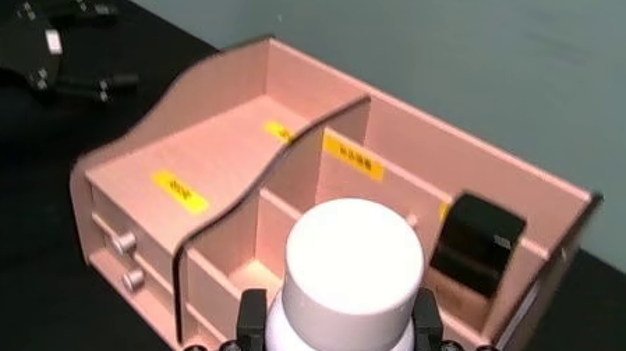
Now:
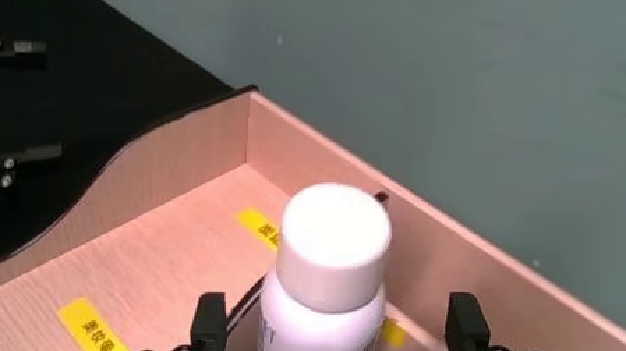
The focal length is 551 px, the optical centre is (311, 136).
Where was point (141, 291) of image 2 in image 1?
[203, 166]
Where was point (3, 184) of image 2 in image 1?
[101, 98]
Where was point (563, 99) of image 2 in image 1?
[494, 43]
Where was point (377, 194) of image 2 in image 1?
[362, 97]
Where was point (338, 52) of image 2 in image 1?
[328, 23]
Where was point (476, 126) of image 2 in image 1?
[434, 71]
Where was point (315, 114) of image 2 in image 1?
hidden
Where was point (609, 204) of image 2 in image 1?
[531, 118]
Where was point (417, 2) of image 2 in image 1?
out of view
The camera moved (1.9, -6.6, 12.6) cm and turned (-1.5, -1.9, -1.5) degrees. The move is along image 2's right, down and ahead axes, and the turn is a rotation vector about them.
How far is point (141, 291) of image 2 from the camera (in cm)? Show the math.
In image 1: (203, 166)
Lens distortion: small
Without the rotation = (203, 166) rotated by (1.5, 1.9, 1.5) degrees = (221, 149)
Parallax in y = 149 - 291 = -142 px
Pixels from centre = 149 - 136 = 13 px
Depth = (focal length · move down - pixels from centre · move ahead) / parallax = (551 · (-6.6) - 13 · 12.6) / (-142) = (-3636.6 - 163.8) / (-142) = -3800.4 / (-142) = 26.8 cm
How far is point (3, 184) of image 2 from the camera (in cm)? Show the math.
In image 1: (101, 98)
Lens distortion: small
Without the rotation = (101, 98) rotated by (1.5, 1.9, 1.5) degrees = (122, 79)
Parallax in x = 122 - 3 = 119 px
Pixels from centre = 122 - 311 = -189 px
Depth = (focal length · move right - pixels from centre · move ahead) / parallax = (551 · 1.9 - (-189) · 12.6) / 119 = (1046.9 - (-2381.4)) / 119 = 3428.3 / 119 = 28.8 cm
